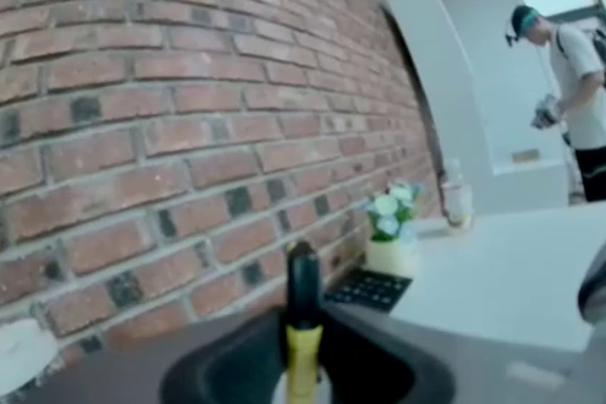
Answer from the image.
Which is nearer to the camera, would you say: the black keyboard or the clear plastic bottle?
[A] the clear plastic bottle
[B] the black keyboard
[B]
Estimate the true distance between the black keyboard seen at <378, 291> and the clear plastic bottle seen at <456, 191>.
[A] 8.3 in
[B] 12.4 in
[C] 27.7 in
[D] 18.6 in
[B]
